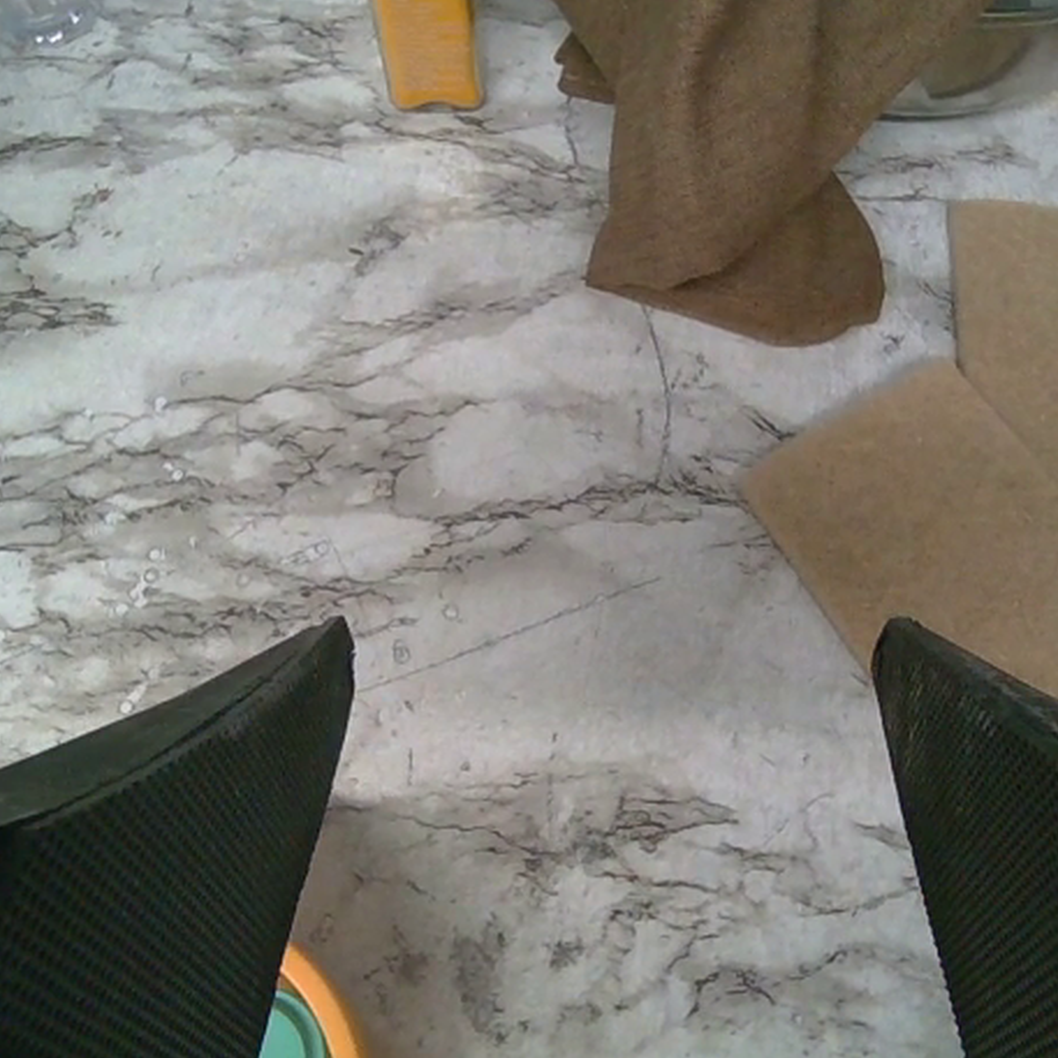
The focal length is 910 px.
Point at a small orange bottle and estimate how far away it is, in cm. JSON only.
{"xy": [424, 15], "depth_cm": 37.0}
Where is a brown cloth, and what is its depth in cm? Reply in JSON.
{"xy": [744, 84], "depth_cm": 29.5}
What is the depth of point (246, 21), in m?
0.436
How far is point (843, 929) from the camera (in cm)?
28.4
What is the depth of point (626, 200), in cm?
32.3
